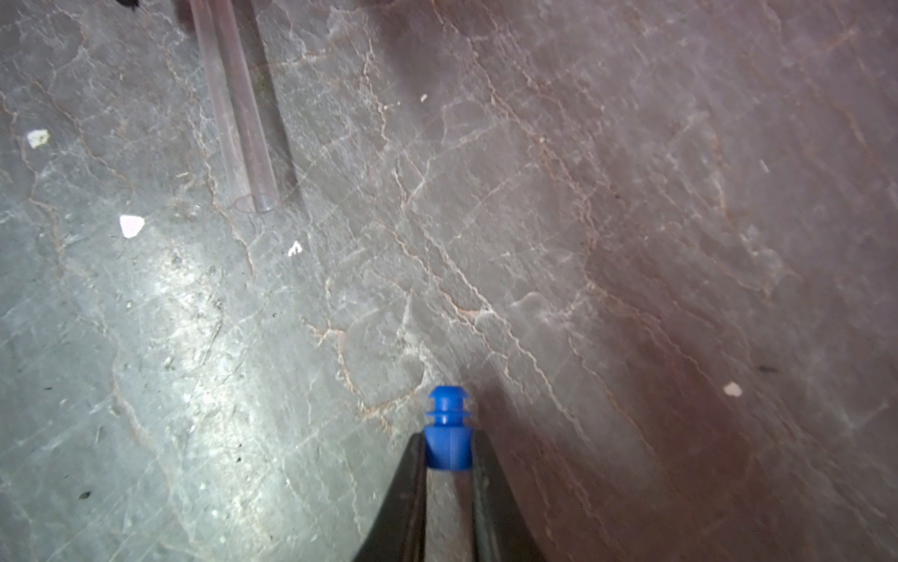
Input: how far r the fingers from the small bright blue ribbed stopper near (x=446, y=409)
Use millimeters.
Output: 15
